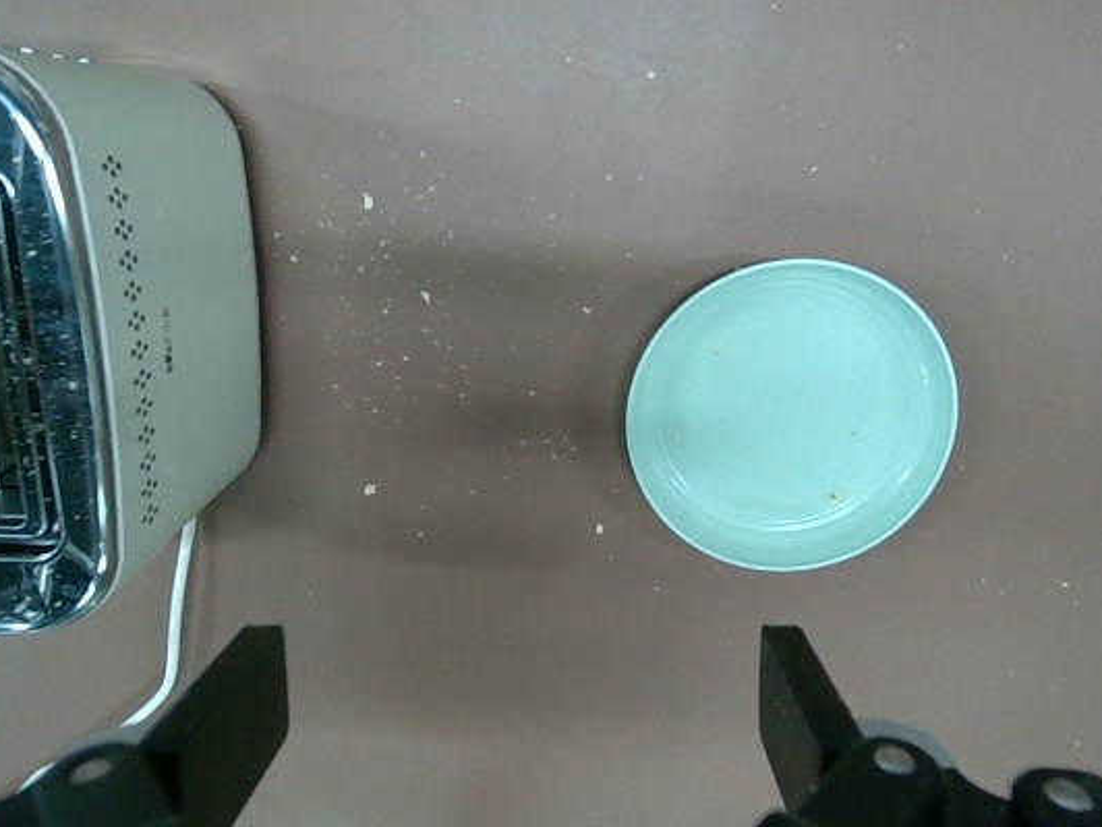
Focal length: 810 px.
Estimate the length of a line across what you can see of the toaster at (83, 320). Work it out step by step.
Actual size ≈ 24.3 cm
Edge pixels: (83, 59), (83, 614)
Size in pixels = 614 − 59 = 555 px
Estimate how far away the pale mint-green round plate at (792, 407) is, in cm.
49.0
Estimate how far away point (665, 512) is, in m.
0.50
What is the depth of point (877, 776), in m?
0.10
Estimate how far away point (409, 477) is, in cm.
52.1
